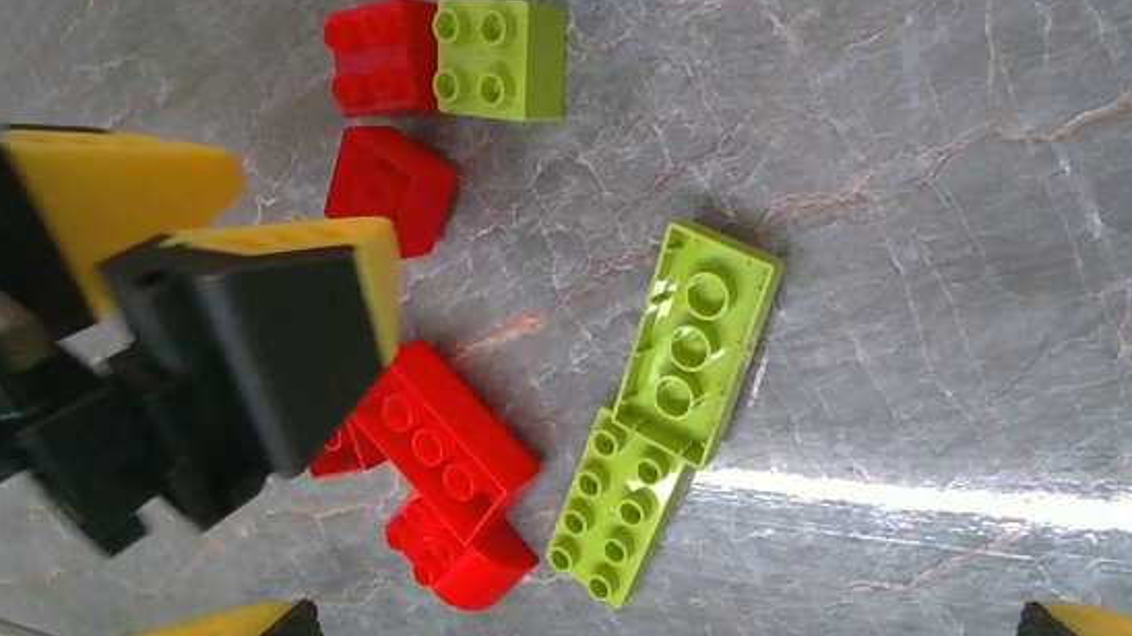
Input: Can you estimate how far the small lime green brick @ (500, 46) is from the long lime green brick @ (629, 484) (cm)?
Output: About 13.2 centimeters
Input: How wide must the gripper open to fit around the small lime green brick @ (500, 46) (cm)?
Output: About 3.6 centimeters
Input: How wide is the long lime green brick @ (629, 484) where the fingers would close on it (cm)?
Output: About 3.0 centimeters
